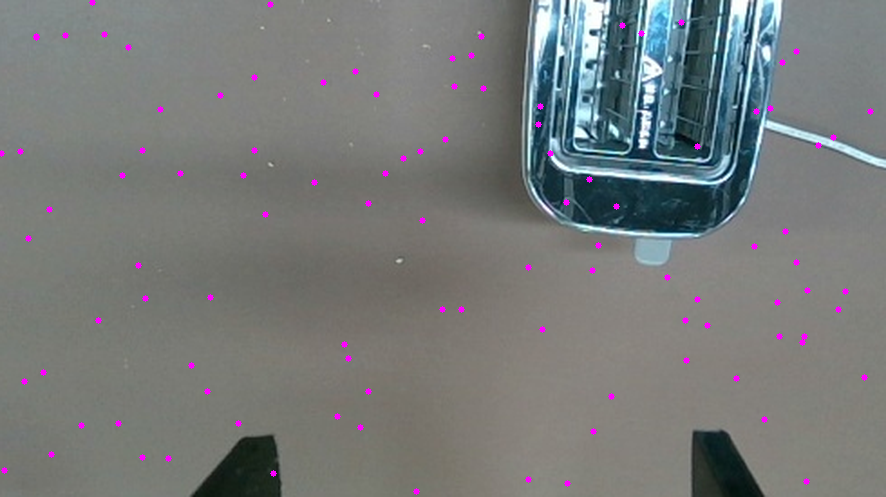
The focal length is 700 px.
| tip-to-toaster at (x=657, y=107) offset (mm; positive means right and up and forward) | (91, 79, 282) |
